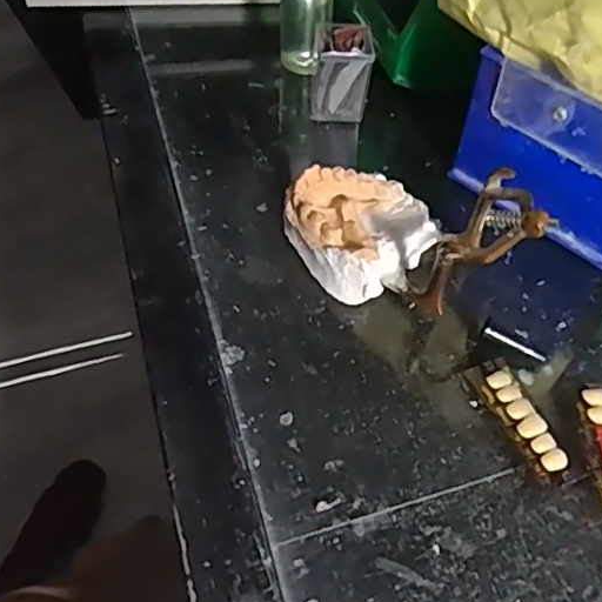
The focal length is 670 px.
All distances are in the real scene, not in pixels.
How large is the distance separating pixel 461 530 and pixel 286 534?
70 mm

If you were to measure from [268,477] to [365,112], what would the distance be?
24.4 centimetres

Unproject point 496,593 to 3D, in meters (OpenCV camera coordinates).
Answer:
(0.074, 0.109, 0.258)

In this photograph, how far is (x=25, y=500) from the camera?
1.01 metres

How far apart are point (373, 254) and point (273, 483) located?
0.12 meters

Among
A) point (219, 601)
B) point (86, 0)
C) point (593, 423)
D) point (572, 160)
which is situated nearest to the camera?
point (219, 601)

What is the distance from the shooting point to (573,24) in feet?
0.92

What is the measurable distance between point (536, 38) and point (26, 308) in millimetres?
1188

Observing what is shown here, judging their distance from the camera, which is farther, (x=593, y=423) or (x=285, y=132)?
(x=285, y=132)

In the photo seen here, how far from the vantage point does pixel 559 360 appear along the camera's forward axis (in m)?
0.32

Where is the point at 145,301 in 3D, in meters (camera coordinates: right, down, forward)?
(-0.077, -0.001, 0.332)

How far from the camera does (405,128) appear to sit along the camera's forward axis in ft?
1.43

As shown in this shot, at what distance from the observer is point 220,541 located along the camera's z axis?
26.8 centimetres

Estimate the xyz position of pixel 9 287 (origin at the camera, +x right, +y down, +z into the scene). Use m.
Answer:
(-0.570, -0.030, 1.315)

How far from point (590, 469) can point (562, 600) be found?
52mm

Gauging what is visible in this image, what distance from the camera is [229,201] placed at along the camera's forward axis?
1.234 ft

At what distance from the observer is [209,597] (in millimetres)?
256

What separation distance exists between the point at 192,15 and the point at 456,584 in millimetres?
430

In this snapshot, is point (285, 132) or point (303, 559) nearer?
point (303, 559)

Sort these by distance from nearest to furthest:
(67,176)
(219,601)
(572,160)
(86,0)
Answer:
(219,601) < (572,160) < (86,0) < (67,176)

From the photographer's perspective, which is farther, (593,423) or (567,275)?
(567,275)

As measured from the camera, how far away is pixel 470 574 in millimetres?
262

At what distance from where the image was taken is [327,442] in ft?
0.96
